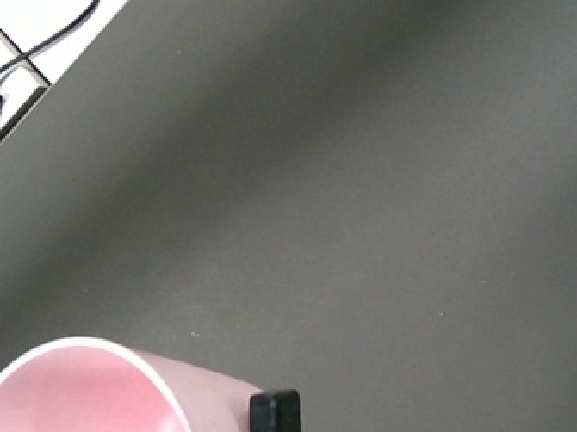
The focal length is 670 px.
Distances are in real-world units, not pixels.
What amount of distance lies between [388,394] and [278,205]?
181 millimetres

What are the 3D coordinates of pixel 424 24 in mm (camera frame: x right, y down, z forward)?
(107, -150, 526)

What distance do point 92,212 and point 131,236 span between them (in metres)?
0.043

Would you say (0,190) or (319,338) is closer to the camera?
(319,338)

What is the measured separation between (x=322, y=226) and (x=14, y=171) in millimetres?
285

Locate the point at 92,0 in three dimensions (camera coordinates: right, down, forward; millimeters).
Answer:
(-170, -186, 591)

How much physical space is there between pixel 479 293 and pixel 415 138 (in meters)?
0.133

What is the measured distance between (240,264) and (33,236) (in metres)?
0.195

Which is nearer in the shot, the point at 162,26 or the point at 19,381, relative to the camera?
the point at 19,381

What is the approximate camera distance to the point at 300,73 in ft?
1.801

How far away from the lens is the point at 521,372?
0.518m

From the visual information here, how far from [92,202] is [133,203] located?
39mm

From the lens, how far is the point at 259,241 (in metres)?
0.561

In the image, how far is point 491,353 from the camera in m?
0.523

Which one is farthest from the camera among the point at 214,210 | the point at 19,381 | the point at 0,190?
the point at 0,190

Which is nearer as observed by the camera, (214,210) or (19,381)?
(19,381)

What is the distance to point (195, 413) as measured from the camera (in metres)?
0.166

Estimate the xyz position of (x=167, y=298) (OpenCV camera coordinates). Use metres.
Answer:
(-0.104, 0.072, 0.581)

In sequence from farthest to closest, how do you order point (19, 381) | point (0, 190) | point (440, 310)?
1. point (0, 190)
2. point (440, 310)
3. point (19, 381)

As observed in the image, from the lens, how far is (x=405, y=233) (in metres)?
0.535

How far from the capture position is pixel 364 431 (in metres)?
0.547

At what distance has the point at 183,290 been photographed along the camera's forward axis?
0.578 meters

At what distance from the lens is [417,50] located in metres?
0.528
